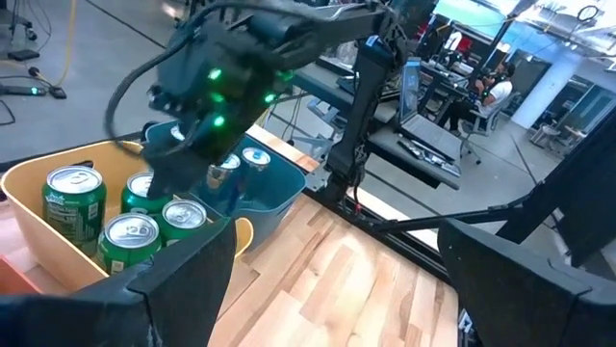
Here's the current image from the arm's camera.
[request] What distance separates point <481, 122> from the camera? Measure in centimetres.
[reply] approximately 410.7 cm
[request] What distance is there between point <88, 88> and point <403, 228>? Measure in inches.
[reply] approximately 103.6 in
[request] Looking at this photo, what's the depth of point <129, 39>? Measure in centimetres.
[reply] approximately 345.6 cm
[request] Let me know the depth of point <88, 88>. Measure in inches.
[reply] approximately 92.3 in
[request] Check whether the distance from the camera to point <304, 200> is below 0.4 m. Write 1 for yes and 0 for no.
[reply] 0
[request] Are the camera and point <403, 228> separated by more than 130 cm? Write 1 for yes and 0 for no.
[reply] 0
